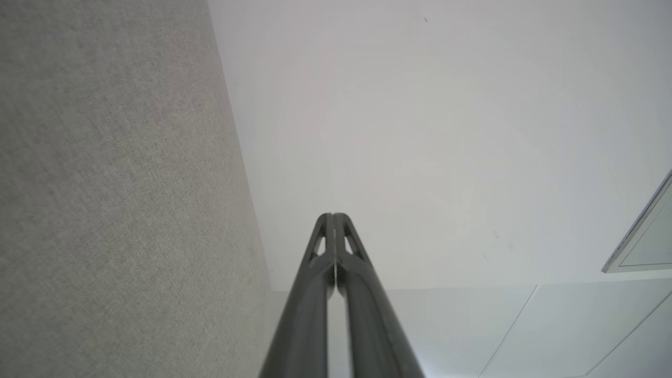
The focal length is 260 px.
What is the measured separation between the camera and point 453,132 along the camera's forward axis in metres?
0.570

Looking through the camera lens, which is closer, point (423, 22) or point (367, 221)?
point (423, 22)

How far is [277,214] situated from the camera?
28.54 inches

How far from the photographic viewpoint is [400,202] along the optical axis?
674 millimetres

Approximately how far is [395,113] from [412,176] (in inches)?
6.42

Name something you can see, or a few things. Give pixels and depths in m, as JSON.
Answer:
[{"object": "wall", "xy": [447, 158], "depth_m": 0.601}]

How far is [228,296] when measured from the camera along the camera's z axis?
327mm

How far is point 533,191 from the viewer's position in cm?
62.0

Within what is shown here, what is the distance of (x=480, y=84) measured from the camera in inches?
20.30

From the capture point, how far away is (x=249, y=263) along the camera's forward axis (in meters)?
0.415

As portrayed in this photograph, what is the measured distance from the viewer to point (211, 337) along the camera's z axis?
283mm

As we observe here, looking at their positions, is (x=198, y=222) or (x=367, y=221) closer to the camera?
(x=198, y=222)

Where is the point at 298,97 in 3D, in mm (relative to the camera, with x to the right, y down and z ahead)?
(-76, -176, 560)

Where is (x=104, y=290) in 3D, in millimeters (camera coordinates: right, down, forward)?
(-145, 71, 158)

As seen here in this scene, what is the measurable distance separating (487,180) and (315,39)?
1.641 feet

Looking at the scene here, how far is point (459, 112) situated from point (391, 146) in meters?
0.157

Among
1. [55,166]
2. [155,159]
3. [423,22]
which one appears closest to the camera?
[55,166]

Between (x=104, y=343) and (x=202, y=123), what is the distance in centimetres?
20.8
